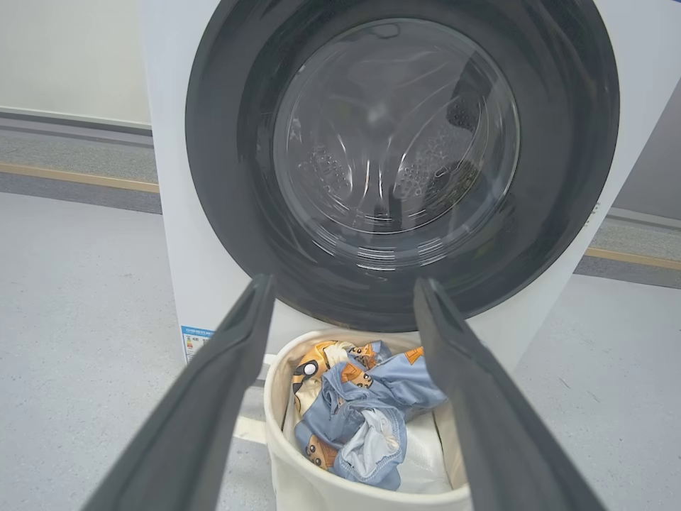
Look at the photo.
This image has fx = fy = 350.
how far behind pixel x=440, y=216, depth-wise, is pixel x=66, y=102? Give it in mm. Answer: Just about 849 mm.
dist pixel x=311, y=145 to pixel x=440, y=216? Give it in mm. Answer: Approximately 203 mm.
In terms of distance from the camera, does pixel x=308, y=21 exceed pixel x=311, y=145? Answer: no
